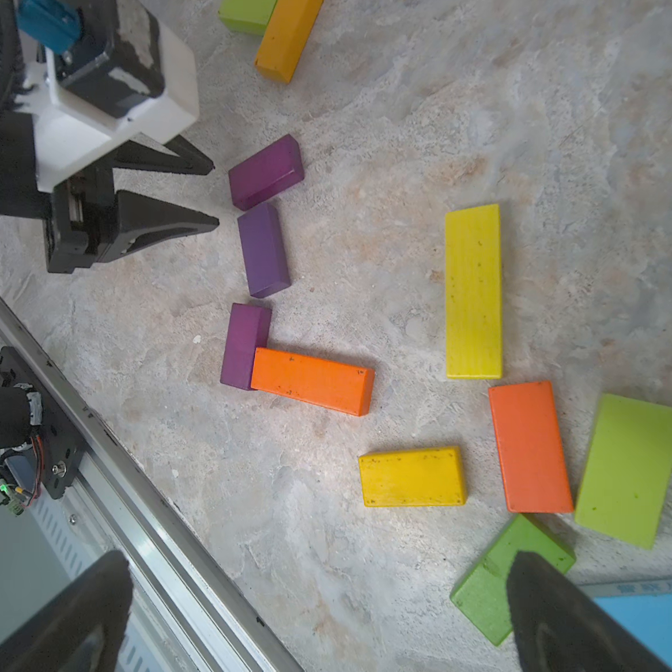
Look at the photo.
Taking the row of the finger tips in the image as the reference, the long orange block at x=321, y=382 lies above it.
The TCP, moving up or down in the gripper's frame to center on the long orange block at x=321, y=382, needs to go 5 cm down.
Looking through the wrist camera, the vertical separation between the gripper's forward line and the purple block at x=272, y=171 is 7 cm up.
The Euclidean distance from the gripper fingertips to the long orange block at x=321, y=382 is 17 cm.
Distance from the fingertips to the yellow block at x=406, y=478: 15 cm.
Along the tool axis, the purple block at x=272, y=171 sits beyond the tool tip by 26 cm.
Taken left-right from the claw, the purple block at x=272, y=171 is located 4 cm to the left.
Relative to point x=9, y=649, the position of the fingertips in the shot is higher.
